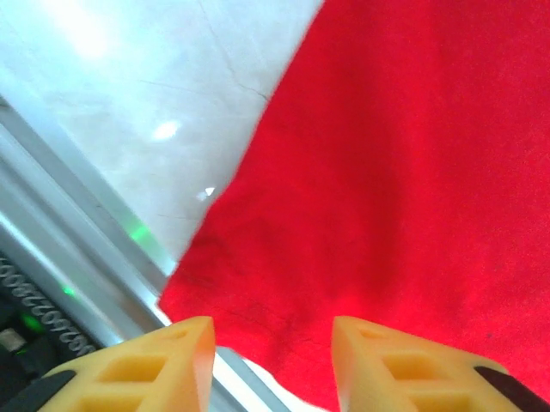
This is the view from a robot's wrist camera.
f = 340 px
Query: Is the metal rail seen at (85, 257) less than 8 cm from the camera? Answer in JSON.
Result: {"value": false}
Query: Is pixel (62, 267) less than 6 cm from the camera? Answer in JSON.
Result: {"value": false}
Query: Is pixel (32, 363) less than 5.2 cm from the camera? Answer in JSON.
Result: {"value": false}
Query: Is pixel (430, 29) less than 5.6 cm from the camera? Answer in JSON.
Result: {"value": false}
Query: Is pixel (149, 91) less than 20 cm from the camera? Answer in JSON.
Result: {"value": true}
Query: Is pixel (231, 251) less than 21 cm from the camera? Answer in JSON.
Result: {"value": true}
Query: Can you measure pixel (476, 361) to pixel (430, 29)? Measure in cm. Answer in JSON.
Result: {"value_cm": 7.8}
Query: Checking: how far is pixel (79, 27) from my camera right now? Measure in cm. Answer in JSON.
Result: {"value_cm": 9.3}
